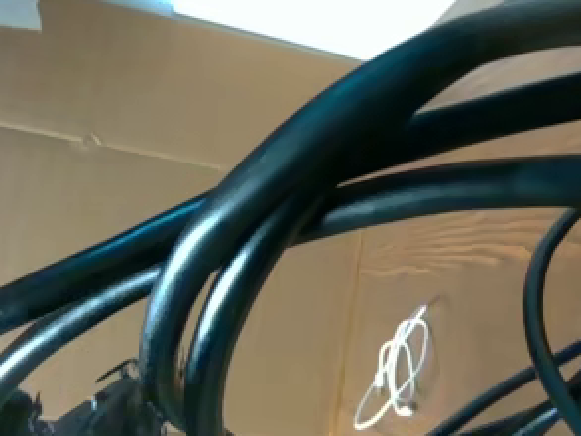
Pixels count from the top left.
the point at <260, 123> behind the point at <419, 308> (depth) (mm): 281
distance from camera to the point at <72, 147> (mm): 950
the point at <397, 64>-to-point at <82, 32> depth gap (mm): 883
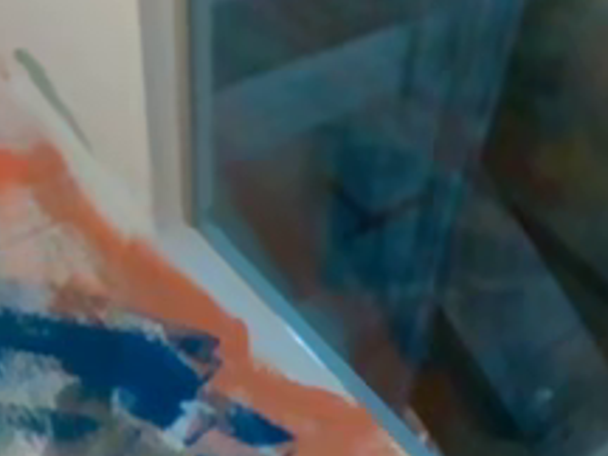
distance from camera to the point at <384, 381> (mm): 1303
